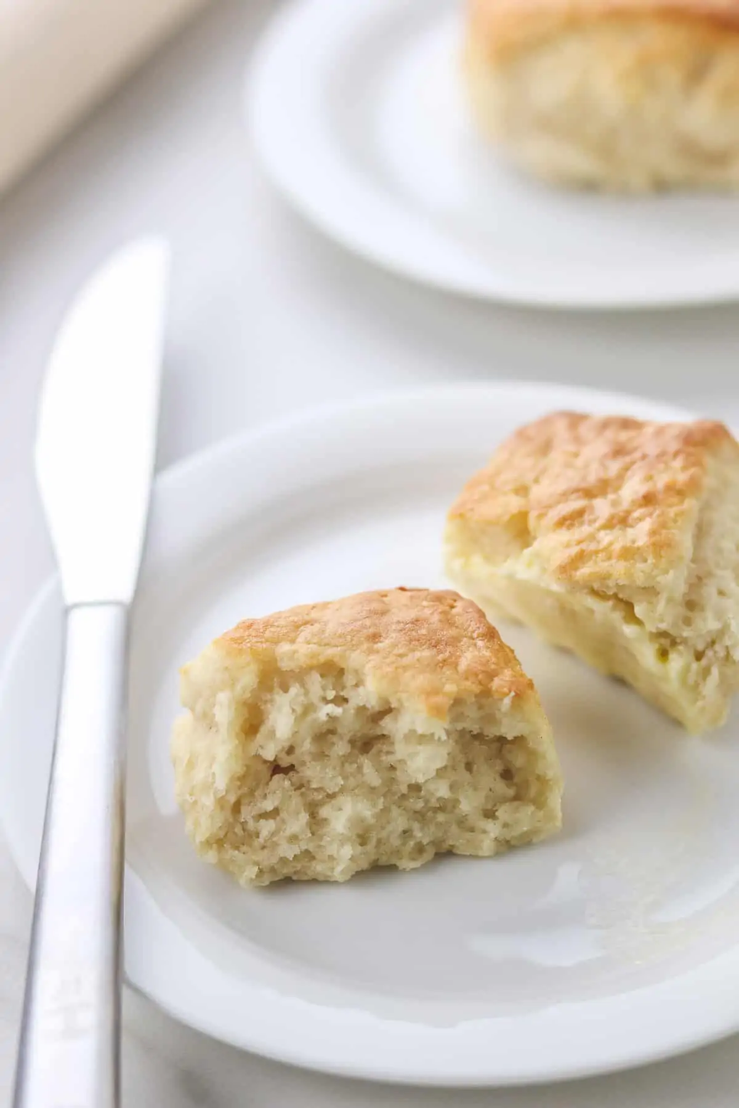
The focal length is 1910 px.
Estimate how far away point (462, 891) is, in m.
0.282
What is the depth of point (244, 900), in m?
0.282
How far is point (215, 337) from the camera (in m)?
0.409
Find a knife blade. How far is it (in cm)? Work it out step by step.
Position in the image: (102, 423)
Edge pixels: (79, 603), (125, 247)
Apparent span = √((125 − 79)² + (603 − 247)²) = 359 px
Physical span ≈ 6.7 cm
Distance = focal length × physical span / apparent span = 1910 × 6.7 / 359 = 35.6 cm
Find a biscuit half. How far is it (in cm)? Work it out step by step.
Position in the image: (361, 739)
Edge pixels: (172, 753), (547, 726)
Apparent span = √((547 − 172)² + (753 − 726)²) = 376 px
Physical span ≈ 5.7 cm
Distance = focal length × physical span / apparent span = 1910 × 5.7 / 376 = 29.0 cm
